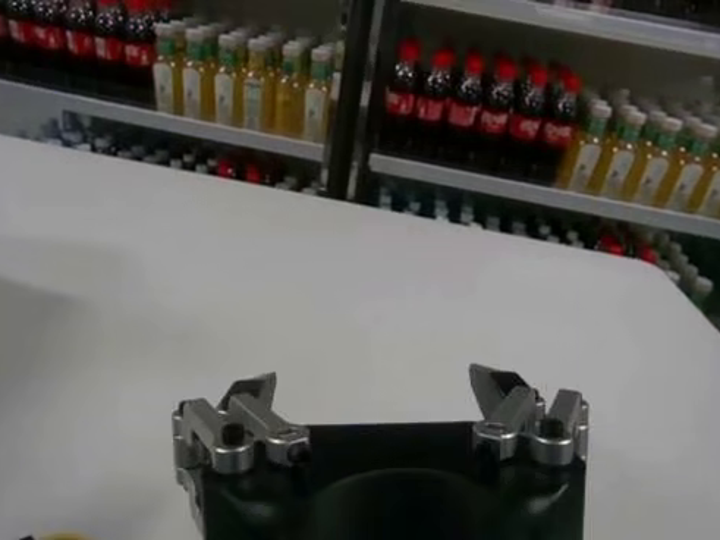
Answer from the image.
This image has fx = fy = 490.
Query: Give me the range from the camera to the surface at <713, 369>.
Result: 45.7 cm
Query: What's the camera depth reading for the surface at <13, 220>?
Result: 49.0 cm
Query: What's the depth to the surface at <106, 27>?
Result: 110.6 cm
